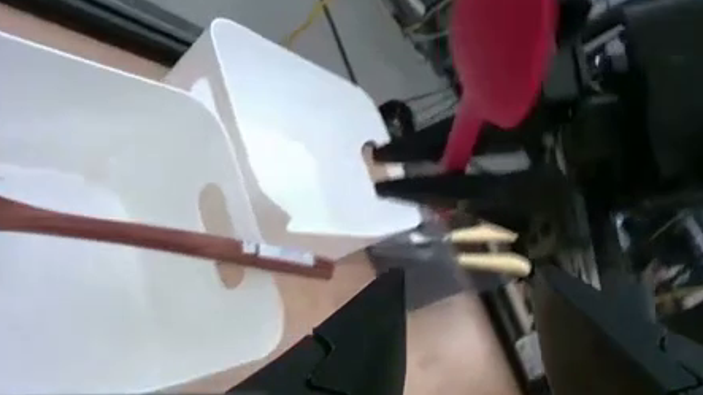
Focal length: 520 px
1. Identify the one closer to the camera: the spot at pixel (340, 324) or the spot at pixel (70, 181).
The spot at pixel (340, 324)
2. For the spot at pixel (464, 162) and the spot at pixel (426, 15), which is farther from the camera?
The spot at pixel (426, 15)
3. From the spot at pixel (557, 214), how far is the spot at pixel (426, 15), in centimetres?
About 474.7cm
